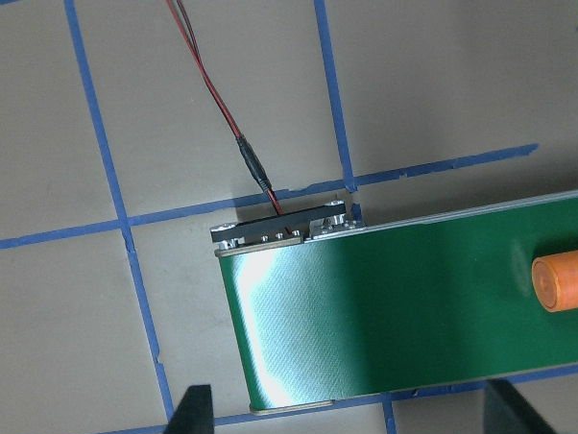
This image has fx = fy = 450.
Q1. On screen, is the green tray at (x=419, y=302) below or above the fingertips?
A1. Above

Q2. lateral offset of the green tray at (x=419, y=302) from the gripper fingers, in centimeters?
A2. Right by 8.3 cm

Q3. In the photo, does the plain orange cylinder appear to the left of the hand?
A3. No

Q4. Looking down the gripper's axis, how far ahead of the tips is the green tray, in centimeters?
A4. 23.3 cm

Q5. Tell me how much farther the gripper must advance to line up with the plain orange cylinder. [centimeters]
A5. 20.1 cm

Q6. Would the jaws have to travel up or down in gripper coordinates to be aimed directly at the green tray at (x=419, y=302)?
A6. Down

